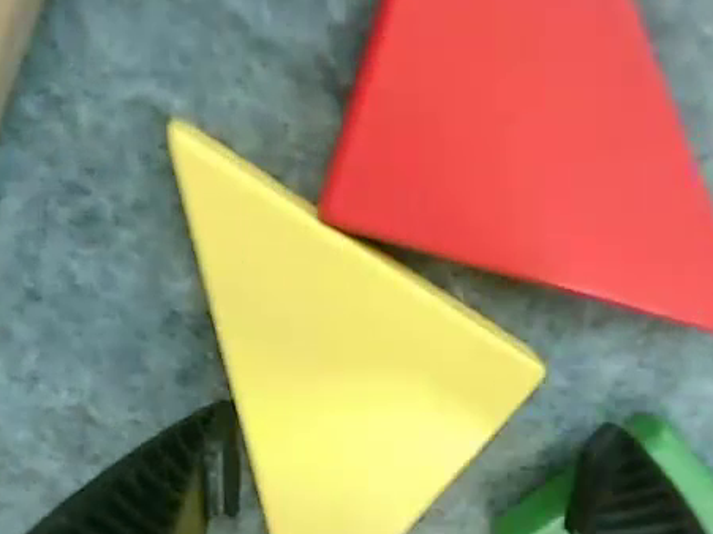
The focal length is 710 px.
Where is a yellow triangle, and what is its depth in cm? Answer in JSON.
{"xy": [370, 383], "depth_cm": 10.8}
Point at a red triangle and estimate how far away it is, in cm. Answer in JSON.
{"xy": [514, 146], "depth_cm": 9.6}
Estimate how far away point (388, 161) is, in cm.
9.7
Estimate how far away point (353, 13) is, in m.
0.098
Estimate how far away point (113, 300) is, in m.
0.115
